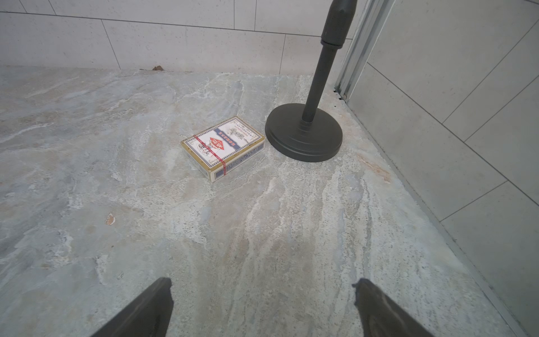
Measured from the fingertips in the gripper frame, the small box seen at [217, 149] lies 6 centimeters left, 1 centimeter up and 16 centimeters forward.
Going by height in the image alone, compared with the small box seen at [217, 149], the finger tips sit lower.
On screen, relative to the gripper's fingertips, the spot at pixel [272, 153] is higher.
